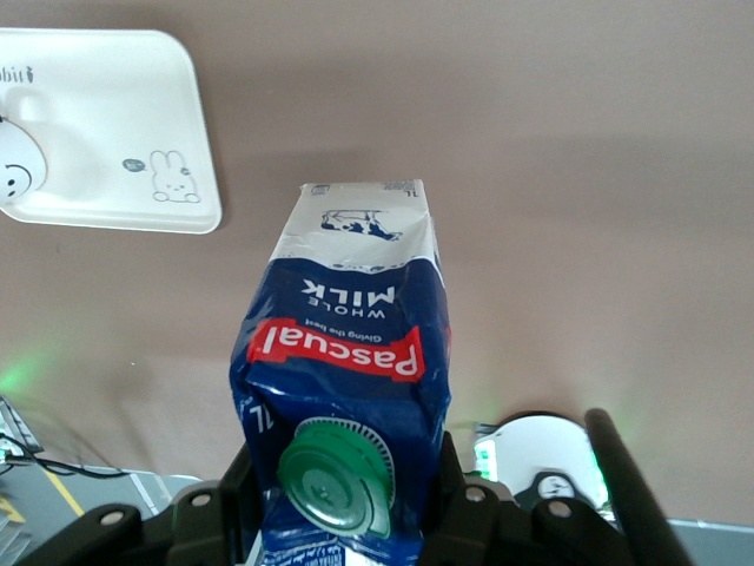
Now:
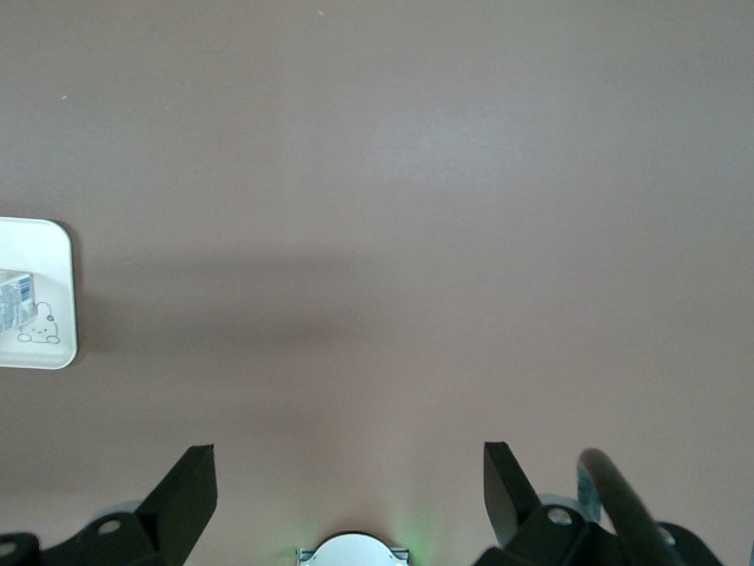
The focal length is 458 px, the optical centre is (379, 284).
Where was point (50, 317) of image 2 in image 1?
[184, 171]
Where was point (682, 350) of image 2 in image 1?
out of view
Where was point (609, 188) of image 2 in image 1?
out of view
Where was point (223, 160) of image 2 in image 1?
out of view
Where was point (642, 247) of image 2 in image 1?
out of view
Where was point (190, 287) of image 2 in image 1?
[357, 122]
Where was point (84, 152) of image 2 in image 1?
out of view
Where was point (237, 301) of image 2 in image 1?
[423, 140]
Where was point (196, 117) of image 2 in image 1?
out of view
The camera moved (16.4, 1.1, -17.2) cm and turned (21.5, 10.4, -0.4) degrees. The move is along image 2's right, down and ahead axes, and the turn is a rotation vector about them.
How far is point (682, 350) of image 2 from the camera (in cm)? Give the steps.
In image 1: out of view, so can't triangulate
Estimated depth ≈ 69.2 cm
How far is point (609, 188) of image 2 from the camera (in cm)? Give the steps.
In image 1: out of view, so can't triangulate
Estimated depth ≈ 64.0 cm
